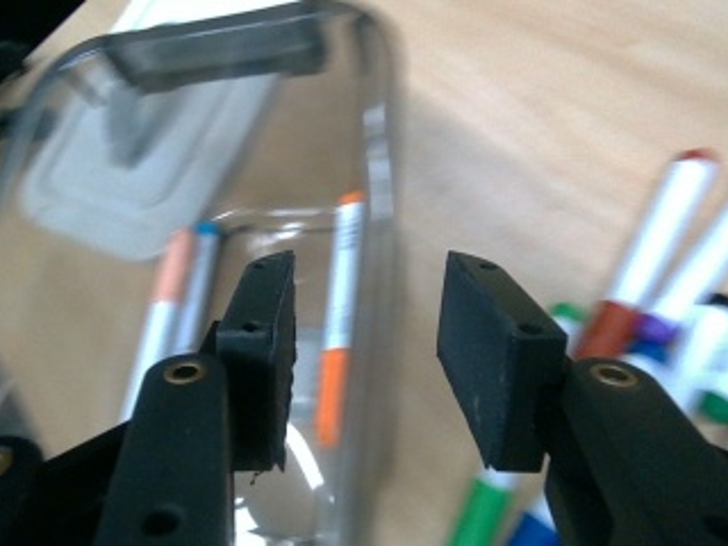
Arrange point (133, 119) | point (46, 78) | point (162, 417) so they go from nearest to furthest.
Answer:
point (162, 417)
point (46, 78)
point (133, 119)

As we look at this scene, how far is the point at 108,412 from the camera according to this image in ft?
0.932

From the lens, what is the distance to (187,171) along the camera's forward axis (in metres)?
0.326

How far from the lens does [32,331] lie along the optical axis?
1.038 feet

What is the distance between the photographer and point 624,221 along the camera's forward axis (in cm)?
25.8

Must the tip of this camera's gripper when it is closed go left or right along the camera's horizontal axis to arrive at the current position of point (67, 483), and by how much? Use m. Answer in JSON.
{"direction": "left", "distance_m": 0.035}

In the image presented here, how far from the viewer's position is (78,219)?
1.101 ft

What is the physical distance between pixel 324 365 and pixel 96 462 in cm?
18.7

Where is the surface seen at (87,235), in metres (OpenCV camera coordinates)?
(-0.194, -0.026, 0.330)

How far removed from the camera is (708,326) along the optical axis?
0.727 ft

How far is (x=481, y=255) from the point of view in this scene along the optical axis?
0.880ft

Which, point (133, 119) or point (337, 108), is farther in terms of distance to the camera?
point (133, 119)

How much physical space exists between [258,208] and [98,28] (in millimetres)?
262

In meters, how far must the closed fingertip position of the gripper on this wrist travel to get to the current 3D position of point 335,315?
0.143

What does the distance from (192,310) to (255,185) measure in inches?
3.65

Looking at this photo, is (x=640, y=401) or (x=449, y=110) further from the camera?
(x=449, y=110)

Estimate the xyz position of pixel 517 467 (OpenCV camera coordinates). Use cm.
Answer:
(2.4, 3.1, 8.1)

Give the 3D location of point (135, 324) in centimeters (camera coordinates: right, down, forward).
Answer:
(-14.5, 3.2, 30.1)

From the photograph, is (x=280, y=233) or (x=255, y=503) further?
(x=280, y=233)

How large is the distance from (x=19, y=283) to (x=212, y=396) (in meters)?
0.353

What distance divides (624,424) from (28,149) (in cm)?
23.4

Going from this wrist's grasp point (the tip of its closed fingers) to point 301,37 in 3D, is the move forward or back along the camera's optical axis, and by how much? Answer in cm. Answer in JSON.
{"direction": "forward", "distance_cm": 7.6}

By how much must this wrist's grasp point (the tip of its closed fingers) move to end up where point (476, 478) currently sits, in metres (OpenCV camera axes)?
(0.050, 0.083, 0.107)

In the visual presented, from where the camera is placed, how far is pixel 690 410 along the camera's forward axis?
216mm

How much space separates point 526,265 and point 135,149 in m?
0.273

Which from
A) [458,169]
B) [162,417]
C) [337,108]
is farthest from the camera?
[337,108]

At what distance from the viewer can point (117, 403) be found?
0.934ft
